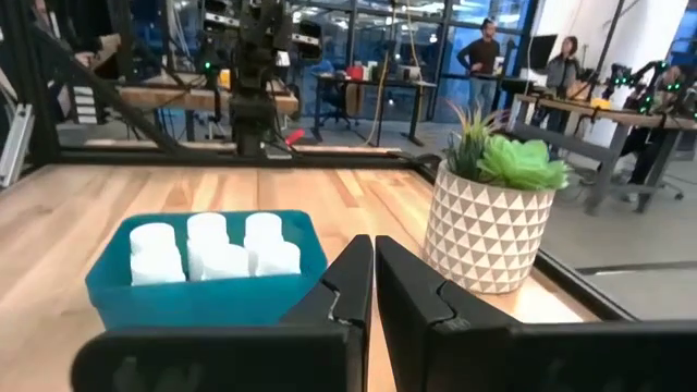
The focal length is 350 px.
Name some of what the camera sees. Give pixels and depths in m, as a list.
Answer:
- basket (196, 302): 0.282 m

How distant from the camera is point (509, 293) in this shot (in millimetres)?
407

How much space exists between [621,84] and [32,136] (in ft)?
13.537

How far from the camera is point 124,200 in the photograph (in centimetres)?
54.0

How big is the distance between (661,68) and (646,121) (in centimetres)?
69.3

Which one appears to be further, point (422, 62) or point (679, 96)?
point (422, 62)

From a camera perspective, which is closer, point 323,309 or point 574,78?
point 323,309

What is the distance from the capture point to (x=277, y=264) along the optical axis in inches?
11.74

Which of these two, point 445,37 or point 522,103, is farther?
point 445,37

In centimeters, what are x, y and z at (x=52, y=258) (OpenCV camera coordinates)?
(-32.5, 7.1, 39.0)

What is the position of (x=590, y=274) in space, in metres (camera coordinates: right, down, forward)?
(1.465, 0.480, 2.112)

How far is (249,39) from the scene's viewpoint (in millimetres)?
506

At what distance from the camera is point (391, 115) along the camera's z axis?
530.9 centimetres

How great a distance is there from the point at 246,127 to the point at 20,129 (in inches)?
14.33

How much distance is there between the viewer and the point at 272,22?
0.489m

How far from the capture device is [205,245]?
0.343 metres

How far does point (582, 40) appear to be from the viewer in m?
3.856

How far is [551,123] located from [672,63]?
1.027 metres
